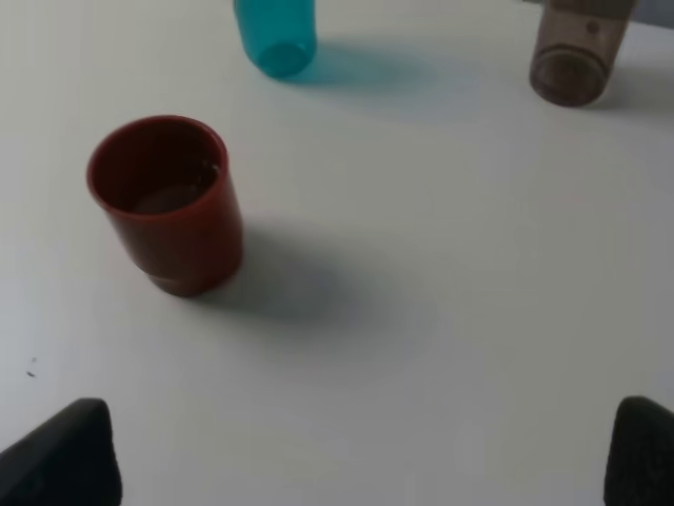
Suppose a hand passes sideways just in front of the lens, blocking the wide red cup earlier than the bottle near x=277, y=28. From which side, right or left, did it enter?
left
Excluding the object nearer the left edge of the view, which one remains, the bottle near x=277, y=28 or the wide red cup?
the bottle
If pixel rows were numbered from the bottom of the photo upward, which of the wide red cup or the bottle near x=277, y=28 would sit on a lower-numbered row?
the wide red cup
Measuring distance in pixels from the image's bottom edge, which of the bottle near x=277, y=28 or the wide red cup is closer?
the wide red cup
